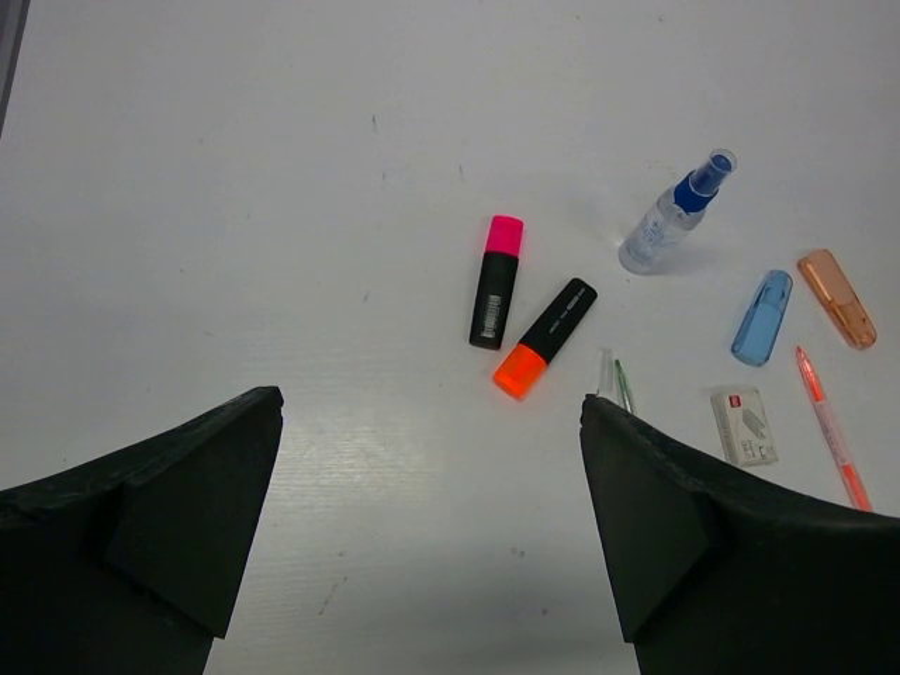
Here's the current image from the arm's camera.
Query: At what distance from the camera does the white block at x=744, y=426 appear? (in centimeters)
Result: ~39.2 centimeters.
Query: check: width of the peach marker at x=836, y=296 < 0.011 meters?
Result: No.
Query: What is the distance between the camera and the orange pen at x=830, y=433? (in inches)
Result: ~16.1 inches.
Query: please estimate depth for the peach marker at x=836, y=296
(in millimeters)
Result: ~432 millimeters.
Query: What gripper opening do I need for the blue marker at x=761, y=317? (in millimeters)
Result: ~26 millimeters.
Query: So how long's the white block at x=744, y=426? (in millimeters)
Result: ~56 millimeters.
